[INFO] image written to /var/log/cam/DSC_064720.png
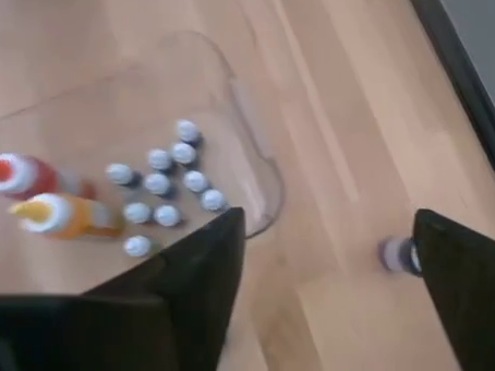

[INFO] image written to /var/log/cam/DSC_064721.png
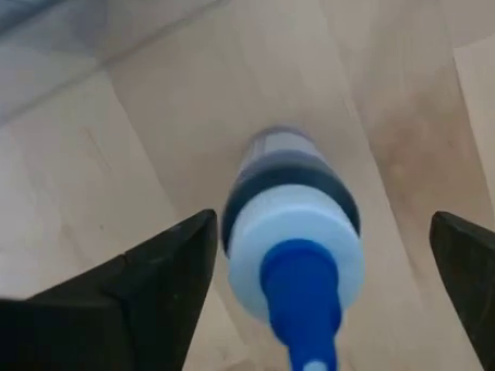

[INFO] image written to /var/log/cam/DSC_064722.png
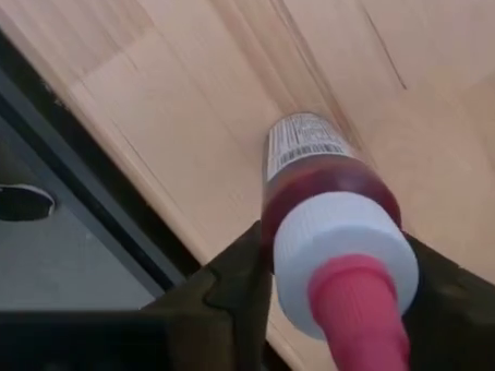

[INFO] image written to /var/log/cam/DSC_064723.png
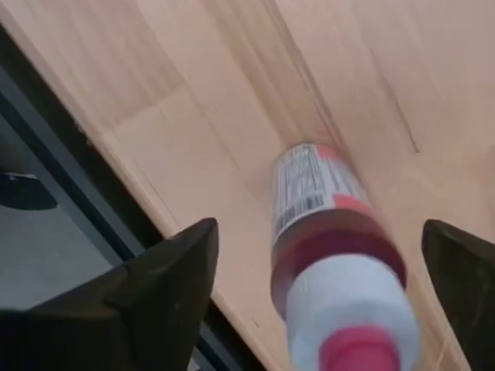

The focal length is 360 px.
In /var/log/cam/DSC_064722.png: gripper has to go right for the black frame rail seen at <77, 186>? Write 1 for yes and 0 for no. 0
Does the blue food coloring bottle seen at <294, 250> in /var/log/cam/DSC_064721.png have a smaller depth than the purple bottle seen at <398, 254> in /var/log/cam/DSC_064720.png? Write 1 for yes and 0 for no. 1
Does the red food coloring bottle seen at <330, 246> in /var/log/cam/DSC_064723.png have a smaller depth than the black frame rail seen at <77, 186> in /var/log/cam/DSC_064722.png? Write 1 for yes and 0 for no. 1
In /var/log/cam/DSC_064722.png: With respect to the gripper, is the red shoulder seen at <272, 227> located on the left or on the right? Left
